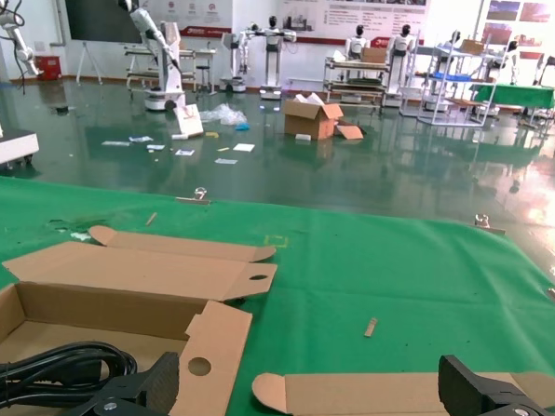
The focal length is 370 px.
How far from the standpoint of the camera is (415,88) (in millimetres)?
5205

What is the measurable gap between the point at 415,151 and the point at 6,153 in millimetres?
3577

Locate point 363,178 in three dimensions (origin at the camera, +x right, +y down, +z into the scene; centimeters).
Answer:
(73.5, -25.4, 309.7)

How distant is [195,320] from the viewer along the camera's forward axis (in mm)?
360

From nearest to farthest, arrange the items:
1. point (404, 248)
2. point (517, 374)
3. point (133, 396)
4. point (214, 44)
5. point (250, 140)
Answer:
point (133, 396) < point (517, 374) < point (404, 248) < point (250, 140) < point (214, 44)

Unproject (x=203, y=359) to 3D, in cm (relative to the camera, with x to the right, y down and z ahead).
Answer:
(-6.5, 13.4, 32.3)

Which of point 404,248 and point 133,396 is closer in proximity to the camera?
point 133,396

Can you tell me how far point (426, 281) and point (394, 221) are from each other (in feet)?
0.635

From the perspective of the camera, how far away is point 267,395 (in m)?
0.344

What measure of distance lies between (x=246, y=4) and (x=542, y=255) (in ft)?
16.473

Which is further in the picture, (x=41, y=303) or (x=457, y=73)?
(x=457, y=73)

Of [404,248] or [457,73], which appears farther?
[457,73]

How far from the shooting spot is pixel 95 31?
18.271 ft

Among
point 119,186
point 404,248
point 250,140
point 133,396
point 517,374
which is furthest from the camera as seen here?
point 250,140

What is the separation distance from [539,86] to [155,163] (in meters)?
4.834

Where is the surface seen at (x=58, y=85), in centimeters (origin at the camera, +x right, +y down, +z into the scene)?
(-348.6, -195.7, 582.9)

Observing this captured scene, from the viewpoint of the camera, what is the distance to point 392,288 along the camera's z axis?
518 mm

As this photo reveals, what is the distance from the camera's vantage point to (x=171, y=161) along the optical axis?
3265 millimetres

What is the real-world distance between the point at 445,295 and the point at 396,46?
5162mm

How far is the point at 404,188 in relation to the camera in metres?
2.951

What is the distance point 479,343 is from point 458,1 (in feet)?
19.390

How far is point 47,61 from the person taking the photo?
18.650 feet

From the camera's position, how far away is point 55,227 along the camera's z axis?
63.1 centimetres
